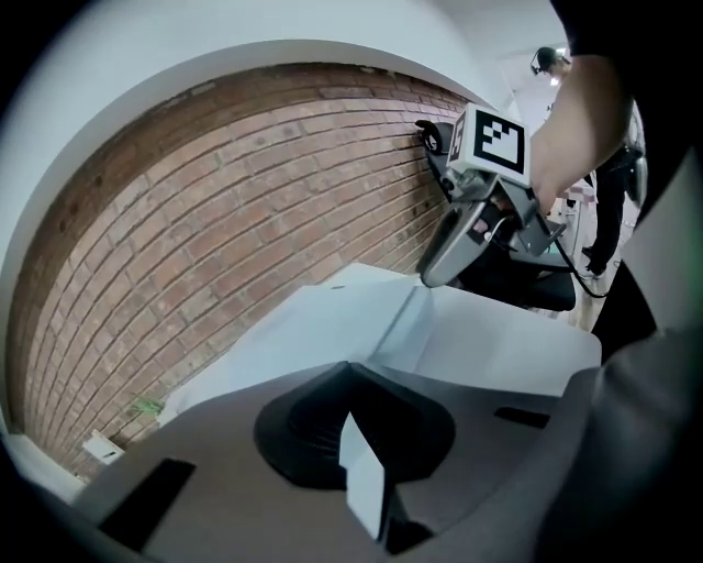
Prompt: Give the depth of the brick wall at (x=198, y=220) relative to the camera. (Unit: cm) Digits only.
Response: 30.8

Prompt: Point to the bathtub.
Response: not in view

